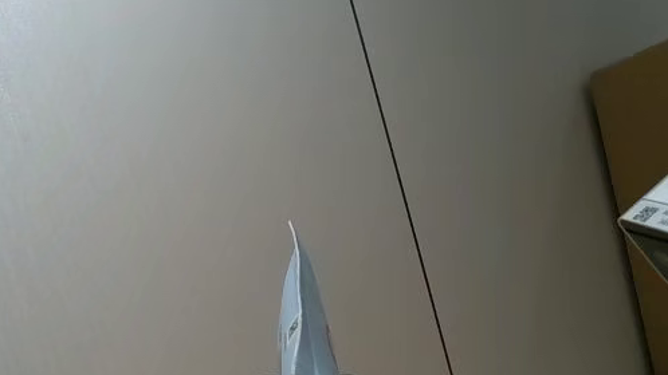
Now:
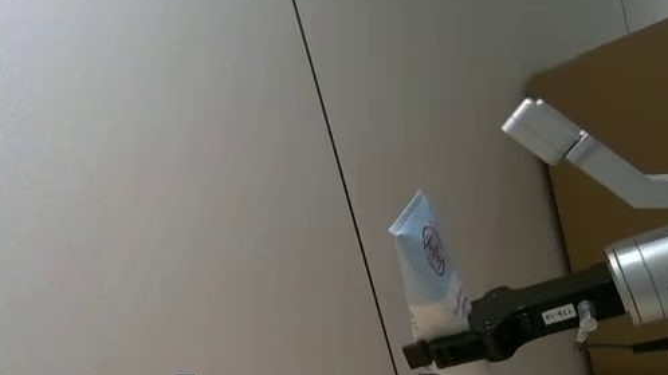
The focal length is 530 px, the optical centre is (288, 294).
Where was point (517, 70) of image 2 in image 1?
[575, 69]
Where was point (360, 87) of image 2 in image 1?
[416, 92]
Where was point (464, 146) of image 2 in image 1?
[520, 148]
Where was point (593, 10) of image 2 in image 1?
[657, 2]
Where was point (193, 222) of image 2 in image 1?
[259, 226]
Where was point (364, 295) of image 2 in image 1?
[420, 295]
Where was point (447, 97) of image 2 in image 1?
[503, 99]
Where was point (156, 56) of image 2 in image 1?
[225, 70]
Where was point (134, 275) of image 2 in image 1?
[206, 276]
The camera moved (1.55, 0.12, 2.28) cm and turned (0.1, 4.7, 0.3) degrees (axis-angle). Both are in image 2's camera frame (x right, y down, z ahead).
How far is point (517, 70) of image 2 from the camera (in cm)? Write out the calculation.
In image 1: (575, 69)
Lens distortion: small
Without the rotation = (575, 69) rotated by (-0.1, -4.7, -0.3) degrees = (520, 78)
Parallax in y = 78 − 70 = 8 px, too small to triangulate
Estimated depth ≈ 77.7 cm
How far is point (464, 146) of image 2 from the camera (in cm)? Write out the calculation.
In image 1: (520, 148)
Lens distortion: small
Without the rotation = (520, 148) rotated by (-0.1, -4.7, -0.3) degrees = (469, 153)
Parallax in y = 153 − 146 = 7 px, too small to triangulate
Estimated depth ≈ 69.1 cm
